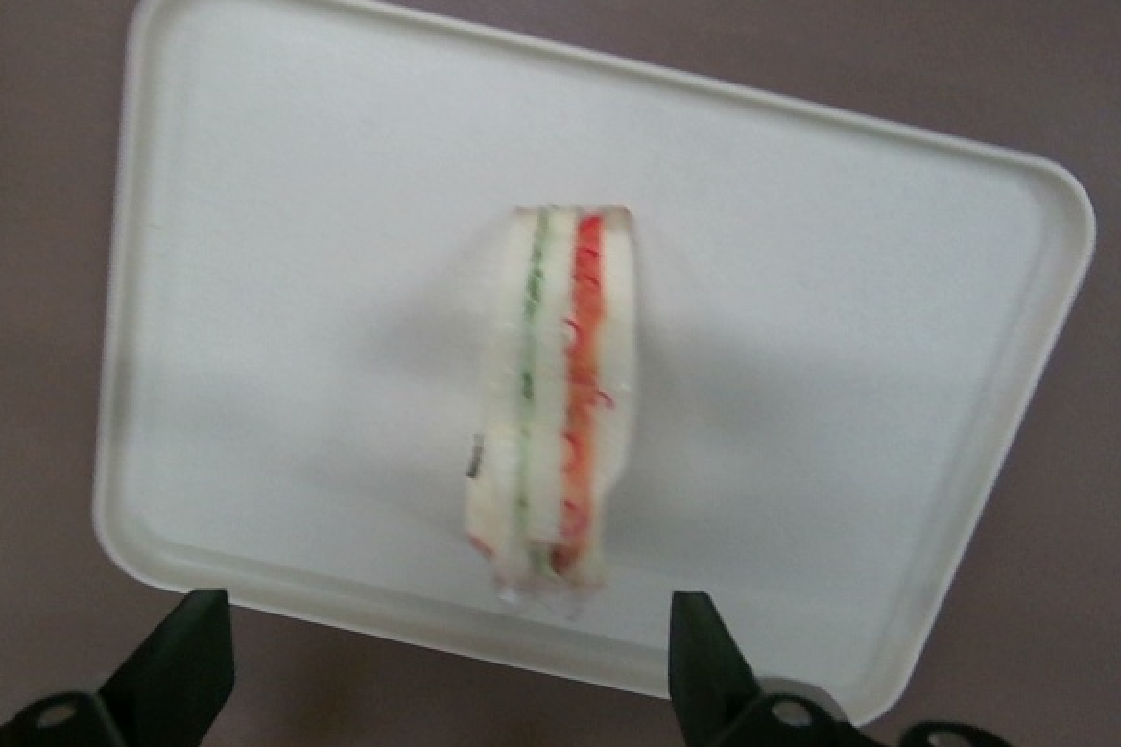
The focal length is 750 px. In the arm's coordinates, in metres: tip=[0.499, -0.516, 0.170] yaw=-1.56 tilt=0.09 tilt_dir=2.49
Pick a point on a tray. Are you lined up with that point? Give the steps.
Tray: at (858, 281)
Spot straight below the gripper: (489, 454)
Gap right in the image ≈ 0.146 m
Gap up in the image ≈ 0.049 m
Image right, in the arm's axes = (cos(yaw), sin(yaw)) = (cos(-1.56), sin(-1.56)) = (0.011, -1.000)
Image up, in the arm's axes = (-sin(yaw), cos(yaw)) = (1.000, 0.011)
Move = gap right * image right + gap up * image up = 0.146 * (0.011, -1.000) + 0.049 * (1.000, 0.011) = (0.051, -0.145) m
Target = tip + move = (0.499, -0.516) + (0.051, -0.145) = (0.550, -0.661) m
Length of the move = sqrt(0.051^2 + (-0.145)^2) = 0.154 m
Lined up (within 0.02 m)? 0.154 >= 0.02, so no
